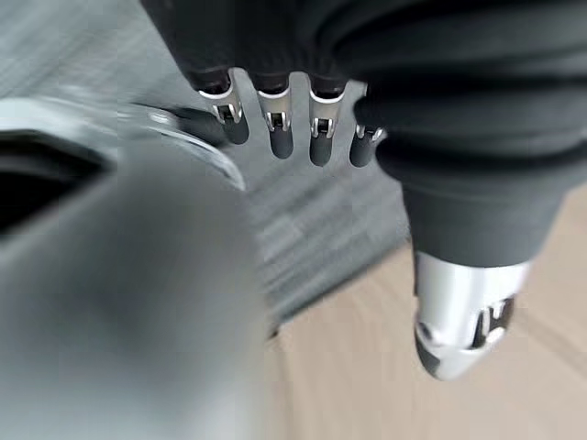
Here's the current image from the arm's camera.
Estimate how far from the lens point x=331, y=132 is. Answer in cm. A rough figure will do. -> 17
What's the range from the camera to point x=49, y=65? Answer in cm. A rough figure will do. -> 48
What distance is there between point x=483, y=400 and point x=171, y=272? Answer in cm. A rough figure will do. -> 47
Taking point x=171, y=272 as the closer one, how much farther is point x=542, y=305? Answer in cm. A rough figure will do. -> 27
Give the depth of point x=31, y=83 relative to the camera. Answer in cm. A rough figure will do. -> 48
Report the depth value at point x=415, y=369. Answer in cm. A rough figure will do. -> 50
Estimate how far point x=542, y=305 lies from point x=415, y=369 in the physical scene. Answer in cm. A rough figure will do. -> 22
Quick check: how far is point x=331, y=132 from point x=49, y=65? Answer in cm. A rough figure will do. -> 58
